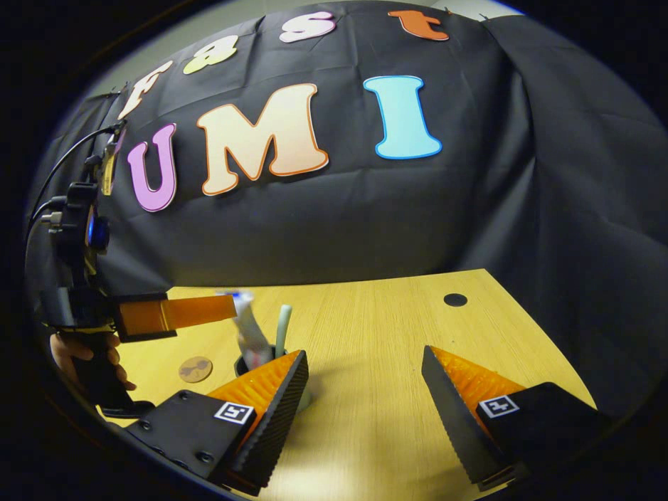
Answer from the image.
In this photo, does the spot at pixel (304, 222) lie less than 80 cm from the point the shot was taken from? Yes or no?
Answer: yes
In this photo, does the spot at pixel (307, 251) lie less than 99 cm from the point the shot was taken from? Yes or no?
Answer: yes
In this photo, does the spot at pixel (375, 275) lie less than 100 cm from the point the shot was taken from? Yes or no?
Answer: yes
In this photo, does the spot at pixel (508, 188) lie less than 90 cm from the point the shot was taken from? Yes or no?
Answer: yes
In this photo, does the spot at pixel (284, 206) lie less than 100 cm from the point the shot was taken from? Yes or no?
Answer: yes
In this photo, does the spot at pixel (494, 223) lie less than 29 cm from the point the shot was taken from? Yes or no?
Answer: no
